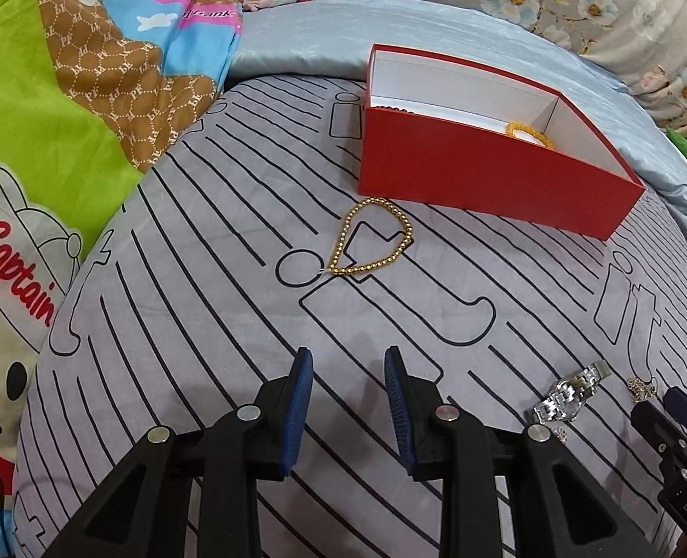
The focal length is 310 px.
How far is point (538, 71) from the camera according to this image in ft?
1.304

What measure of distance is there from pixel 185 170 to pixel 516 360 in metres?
0.261

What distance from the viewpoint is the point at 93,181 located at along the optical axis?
17.7 centimetres

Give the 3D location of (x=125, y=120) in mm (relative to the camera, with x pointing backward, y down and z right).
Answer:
(-235, -169, -235)

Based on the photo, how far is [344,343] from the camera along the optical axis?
144 millimetres

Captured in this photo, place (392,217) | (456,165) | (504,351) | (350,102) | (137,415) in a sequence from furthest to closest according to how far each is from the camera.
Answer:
1. (350,102)
2. (392,217)
3. (456,165)
4. (504,351)
5. (137,415)

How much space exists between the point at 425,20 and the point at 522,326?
77.4 cm

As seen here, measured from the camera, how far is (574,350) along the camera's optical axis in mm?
144

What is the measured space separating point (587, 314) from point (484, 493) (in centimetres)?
17.4

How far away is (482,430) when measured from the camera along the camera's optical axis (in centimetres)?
6.8

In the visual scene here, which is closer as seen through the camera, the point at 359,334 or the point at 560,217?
the point at 359,334

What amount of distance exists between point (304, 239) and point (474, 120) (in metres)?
0.250

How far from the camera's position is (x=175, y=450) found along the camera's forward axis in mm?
63

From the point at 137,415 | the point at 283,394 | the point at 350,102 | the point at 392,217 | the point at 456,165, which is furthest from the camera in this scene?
the point at 350,102

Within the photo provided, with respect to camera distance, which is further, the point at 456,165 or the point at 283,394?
the point at 456,165

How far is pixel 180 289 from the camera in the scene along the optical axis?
0.501ft

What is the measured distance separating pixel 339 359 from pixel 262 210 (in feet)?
0.350

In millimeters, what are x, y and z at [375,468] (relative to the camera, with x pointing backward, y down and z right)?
(-113, 81, 13)

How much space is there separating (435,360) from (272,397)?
0.278ft

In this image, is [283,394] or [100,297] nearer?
[283,394]

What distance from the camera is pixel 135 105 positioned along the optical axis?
0.249 meters

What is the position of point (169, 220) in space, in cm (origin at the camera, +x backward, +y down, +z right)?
(-17.9, -3.8, -11.6)

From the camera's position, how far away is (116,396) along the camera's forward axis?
117 millimetres
